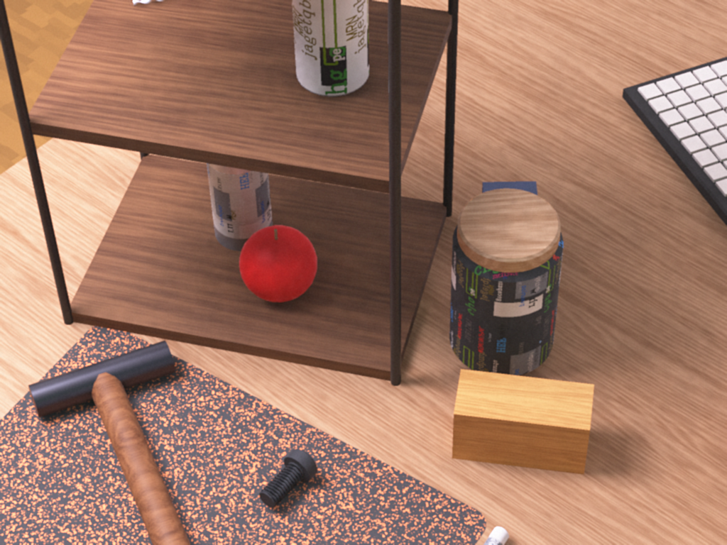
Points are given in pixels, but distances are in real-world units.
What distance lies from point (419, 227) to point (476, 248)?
0.191 m

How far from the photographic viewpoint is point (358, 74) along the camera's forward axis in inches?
47.26

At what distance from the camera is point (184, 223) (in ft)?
4.644

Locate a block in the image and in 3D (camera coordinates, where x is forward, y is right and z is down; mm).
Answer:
(522, 421), at (1215, 115, 108)

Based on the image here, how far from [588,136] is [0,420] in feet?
1.879

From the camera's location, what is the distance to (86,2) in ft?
9.874

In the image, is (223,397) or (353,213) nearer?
(223,397)

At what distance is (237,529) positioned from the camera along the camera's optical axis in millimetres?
1221

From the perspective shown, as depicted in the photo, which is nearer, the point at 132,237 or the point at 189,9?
the point at 189,9

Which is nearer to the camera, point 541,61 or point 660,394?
point 660,394

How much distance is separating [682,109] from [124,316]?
1.737ft

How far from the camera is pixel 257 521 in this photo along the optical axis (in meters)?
1.225

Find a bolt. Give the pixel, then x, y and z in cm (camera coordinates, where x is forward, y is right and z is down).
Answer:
[289,477], at (122.9, -5.4, 15.0)

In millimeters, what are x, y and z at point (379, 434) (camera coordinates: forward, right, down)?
(1277, 12, 123)

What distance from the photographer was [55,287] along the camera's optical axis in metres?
1.385

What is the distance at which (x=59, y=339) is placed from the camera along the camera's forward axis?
134.6cm

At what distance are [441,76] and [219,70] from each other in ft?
1.213

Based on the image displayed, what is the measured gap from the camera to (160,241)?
1.401 m

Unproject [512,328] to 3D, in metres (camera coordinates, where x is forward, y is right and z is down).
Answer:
(1.262, 0.112, 0.042)
